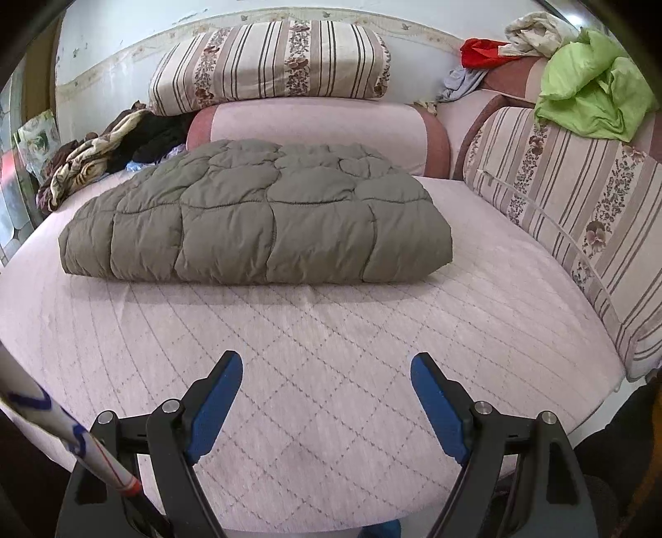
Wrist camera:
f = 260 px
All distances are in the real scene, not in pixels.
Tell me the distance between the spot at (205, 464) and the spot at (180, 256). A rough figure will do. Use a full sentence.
As the crow flies, the spot at (205, 464) to the spot at (180, 256) is 0.19 m.
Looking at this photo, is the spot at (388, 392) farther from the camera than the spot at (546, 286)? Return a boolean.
false
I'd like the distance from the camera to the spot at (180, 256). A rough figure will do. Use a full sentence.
Along the camera's viewing axis, the spot at (180, 256) is 0.23 m out.
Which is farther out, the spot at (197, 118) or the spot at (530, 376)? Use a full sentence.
Between the spot at (197, 118) and the spot at (530, 376), the one lying at greater depth is the spot at (197, 118).
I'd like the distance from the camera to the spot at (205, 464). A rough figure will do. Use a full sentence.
The picture puts the spot at (205, 464) at a depth of 0.13 m.
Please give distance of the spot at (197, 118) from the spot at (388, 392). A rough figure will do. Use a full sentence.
The vector from the spot at (197, 118) to the spot at (388, 392) has a length of 0.86 m.
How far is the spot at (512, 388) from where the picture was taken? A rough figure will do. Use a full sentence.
The estimated depth of the spot at (512, 388) from the camera is 0.19 m.
